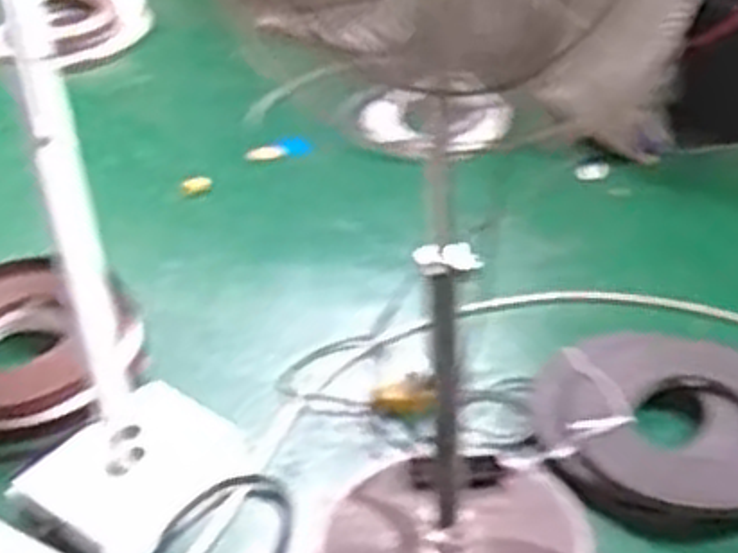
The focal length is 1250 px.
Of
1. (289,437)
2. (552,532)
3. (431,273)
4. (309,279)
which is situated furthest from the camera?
(309,279)

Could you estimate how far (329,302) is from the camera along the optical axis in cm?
251.3

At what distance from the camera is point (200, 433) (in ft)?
6.69

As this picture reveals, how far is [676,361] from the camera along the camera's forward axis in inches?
84.89

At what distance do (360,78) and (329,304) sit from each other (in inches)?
25.63

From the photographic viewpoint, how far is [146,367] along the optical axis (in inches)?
88.35

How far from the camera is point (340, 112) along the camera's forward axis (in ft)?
9.49

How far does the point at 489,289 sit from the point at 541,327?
126 mm

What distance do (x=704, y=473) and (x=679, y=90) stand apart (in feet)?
3.46

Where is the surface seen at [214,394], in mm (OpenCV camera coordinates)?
(-272, 208, 2226)

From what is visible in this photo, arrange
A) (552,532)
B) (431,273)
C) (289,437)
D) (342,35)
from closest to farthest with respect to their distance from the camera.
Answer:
1. (431,273)
2. (552,532)
3. (289,437)
4. (342,35)

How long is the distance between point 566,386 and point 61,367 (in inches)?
33.96

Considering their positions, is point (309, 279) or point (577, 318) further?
point (309, 279)

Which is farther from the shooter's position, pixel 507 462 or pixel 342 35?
pixel 342 35

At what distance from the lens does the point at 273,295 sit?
2526 mm

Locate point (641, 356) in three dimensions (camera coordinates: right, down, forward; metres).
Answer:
(0.476, 0.139, 2.171)

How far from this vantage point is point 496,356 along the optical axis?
2168 millimetres

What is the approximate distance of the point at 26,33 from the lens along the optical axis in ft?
9.34

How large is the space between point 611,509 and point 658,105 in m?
1.04

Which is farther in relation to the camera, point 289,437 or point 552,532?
point 289,437

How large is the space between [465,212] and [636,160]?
63.6 cm

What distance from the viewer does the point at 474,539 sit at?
1849 millimetres

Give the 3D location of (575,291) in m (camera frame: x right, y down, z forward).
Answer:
(0.374, 0.028, 2.260)
